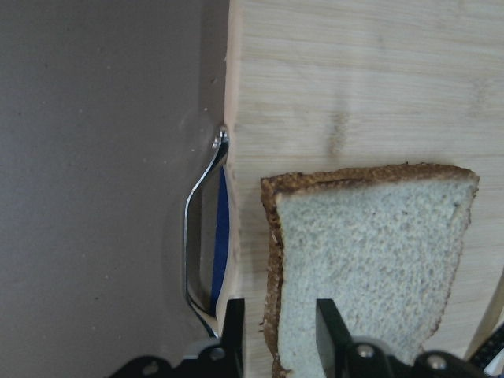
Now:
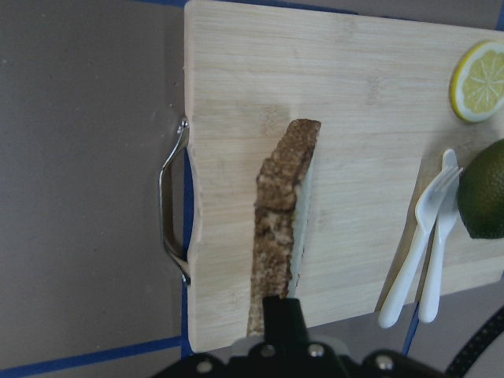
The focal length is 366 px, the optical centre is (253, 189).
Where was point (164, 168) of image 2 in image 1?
[192, 194]
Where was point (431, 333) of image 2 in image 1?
out of view
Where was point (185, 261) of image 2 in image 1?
[212, 317]
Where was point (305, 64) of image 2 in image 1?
[392, 58]
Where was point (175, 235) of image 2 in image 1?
[201, 281]
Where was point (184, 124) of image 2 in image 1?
[223, 135]
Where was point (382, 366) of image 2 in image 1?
on the gripper
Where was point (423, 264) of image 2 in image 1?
out of view
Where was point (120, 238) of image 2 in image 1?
[130, 283]
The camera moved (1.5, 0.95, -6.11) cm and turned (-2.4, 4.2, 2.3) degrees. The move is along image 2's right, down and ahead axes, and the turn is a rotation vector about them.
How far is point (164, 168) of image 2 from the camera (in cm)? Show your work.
In image 1: (192, 194)
Lens distortion: small
Corrected for the turn = (192, 194) rotated by (2.4, -4.2, -2.3) degrees = (164, 182)
Shift in y = 182 - 168 = 14 px
Pixels from centre = 182 - 189 = -7 px
Depth = (focal length * move down - pixels from centre * move ahead) / shift = (366 * 0.95 - (-7) * (-6.11)) / 14 = (347.7 - 42.77) / 14 = 304.93 / 14 = 21.8 cm
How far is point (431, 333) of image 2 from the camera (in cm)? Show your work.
In image 1: out of view, so can't triangulate
Depth ~ 39.4 cm
